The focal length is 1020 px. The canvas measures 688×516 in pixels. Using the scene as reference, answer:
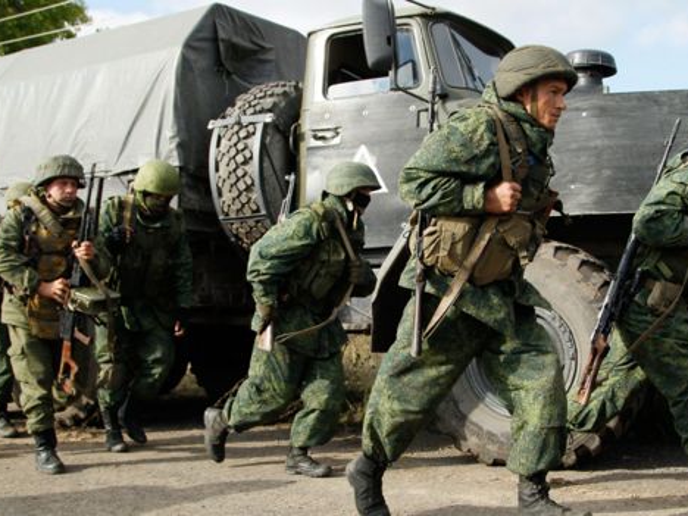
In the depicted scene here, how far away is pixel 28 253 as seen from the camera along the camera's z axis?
597 cm

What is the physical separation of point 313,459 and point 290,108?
7.77 feet

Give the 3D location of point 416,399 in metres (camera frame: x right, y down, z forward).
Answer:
(0.28, 0.55, 3.97)

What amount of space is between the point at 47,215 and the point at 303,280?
1.57m

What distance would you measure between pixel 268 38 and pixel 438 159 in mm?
4137

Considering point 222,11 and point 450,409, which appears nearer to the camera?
point 450,409

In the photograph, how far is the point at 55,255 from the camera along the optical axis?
19.9 ft

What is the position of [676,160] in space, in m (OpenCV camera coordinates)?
(1.50, -0.44, 4.56)

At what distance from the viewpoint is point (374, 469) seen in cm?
405

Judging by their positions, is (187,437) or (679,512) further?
(187,437)

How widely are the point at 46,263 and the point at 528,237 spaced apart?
3.25 meters

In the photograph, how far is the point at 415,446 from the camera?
628cm

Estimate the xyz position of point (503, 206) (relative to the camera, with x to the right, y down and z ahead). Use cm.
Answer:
(59, -19, 380)

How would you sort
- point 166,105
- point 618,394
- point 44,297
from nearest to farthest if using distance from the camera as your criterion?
1. point 618,394
2. point 44,297
3. point 166,105

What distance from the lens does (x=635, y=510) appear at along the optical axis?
435 cm

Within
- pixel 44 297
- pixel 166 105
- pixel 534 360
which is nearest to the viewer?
pixel 534 360

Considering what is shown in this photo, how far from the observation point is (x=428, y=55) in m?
6.27

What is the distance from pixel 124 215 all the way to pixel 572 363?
2.88 meters

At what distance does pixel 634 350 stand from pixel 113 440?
334 cm

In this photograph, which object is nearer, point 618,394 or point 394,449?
point 394,449

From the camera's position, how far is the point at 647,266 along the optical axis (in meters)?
4.53

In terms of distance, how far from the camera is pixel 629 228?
5.72m

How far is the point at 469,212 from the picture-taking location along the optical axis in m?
3.87
